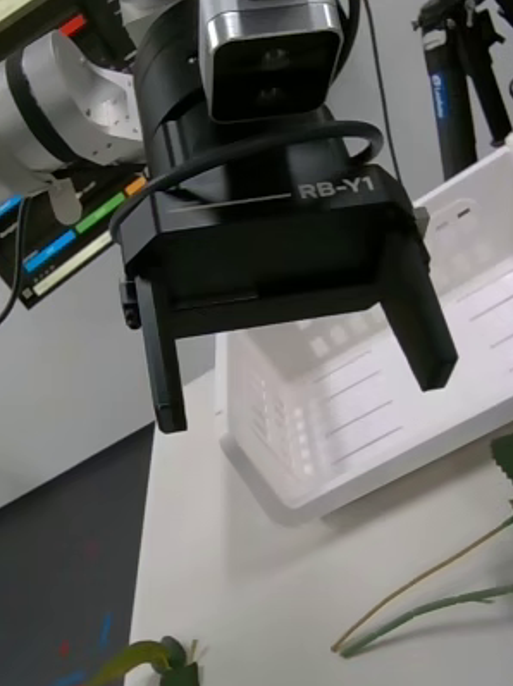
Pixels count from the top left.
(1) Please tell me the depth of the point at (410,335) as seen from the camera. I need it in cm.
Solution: Roughly 26 centimetres from the viewpoint.
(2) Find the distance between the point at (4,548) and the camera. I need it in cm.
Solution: Looks like 259 centimetres.
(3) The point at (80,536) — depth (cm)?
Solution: Its depth is about 234 centimetres.
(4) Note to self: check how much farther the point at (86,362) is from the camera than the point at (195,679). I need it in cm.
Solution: Just about 203 centimetres.
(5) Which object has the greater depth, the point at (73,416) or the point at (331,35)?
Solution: The point at (73,416) is deeper.
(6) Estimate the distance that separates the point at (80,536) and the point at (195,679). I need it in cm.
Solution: Best guess: 196 centimetres.
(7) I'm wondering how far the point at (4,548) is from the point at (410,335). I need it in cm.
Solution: I get 269 centimetres.
